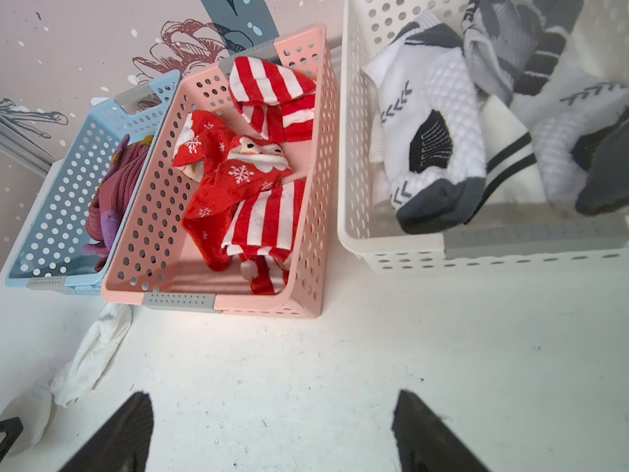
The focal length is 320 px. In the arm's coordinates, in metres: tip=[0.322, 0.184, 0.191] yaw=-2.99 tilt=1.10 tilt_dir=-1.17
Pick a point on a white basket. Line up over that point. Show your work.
White basket: at (351, 139)
Where the gripper would land: (381, 435)
Gap right in the picture ≈ 0.023 m, after correcting for the viewing angle (in raw pixels, the point is left of the landing spot)
Gap up in the picture ≈ 0.199 m
Picture right, in the arm's axes = (cos(yaw), sin(yaw)) = (cos(-2.99), sin(-2.99)) = (-0.989, -0.151)
Picture up, in the arm's axes = (-sin(yaw), cos(yaw)) = (0.151, -0.989)
Move = gap right × picture right + gap up × picture up = 0.023 × (-0.989, -0.151) + 0.199 × (0.151, -0.989) = (0.007, -0.200) m
Target = tip + move = (0.322, 0.184) + (0.007, -0.200) = (0.329, -0.016) m
Distance to move = √(0.007² + (-0.200)²) = 0.200 m
Already lined up (within 0.02 m)? 0.200 ≥ 0.02, so no
